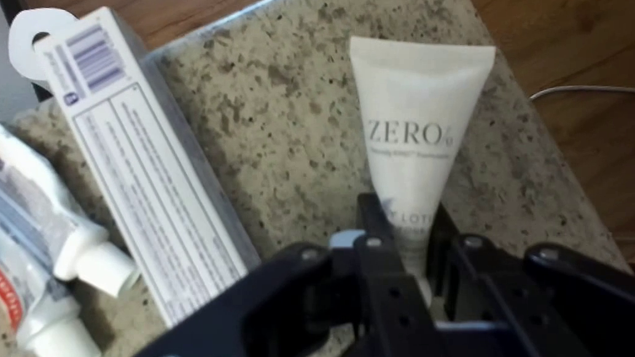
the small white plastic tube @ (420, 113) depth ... 13.7 cm
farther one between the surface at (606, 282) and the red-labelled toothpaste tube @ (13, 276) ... the red-labelled toothpaste tube @ (13, 276)
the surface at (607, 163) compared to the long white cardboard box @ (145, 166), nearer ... the long white cardboard box @ (145, 166)
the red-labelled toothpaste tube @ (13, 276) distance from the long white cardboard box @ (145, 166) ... 7.1 cm
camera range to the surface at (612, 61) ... 111.5 cm
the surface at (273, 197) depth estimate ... 19.5 cm
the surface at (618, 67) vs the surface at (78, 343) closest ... the surface at (78, 343)
